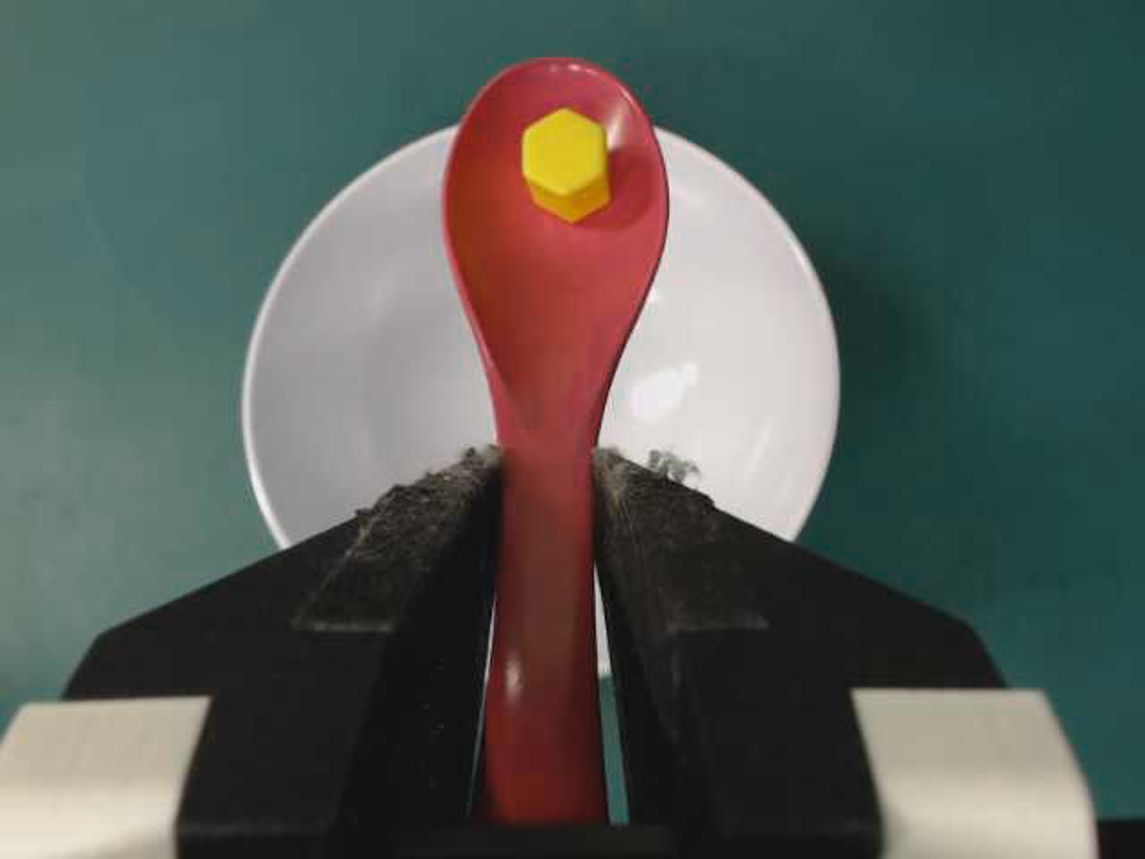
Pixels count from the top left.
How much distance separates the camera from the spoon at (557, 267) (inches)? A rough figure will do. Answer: Its depth is about 7 in.
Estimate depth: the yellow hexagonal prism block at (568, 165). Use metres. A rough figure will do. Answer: That's 0.18 m.
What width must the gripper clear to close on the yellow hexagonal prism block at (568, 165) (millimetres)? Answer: That'd be about 13 mm.
